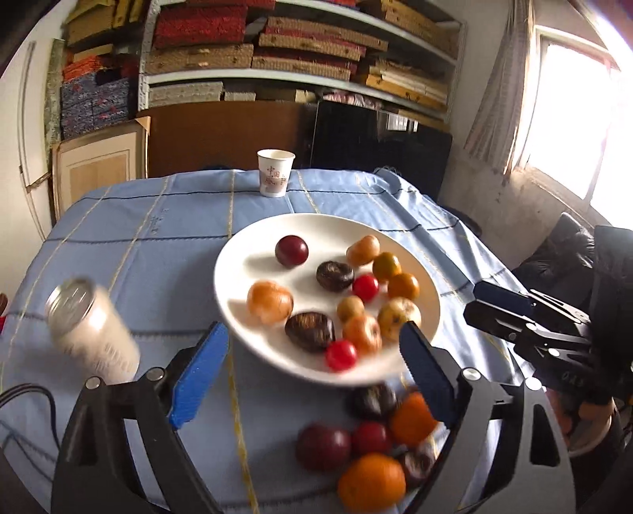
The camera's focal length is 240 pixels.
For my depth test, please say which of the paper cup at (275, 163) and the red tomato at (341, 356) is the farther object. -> paper cup
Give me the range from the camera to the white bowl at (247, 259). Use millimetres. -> 285
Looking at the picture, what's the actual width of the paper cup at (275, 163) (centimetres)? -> 5.8
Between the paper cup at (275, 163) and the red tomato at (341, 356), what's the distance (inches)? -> 14.1
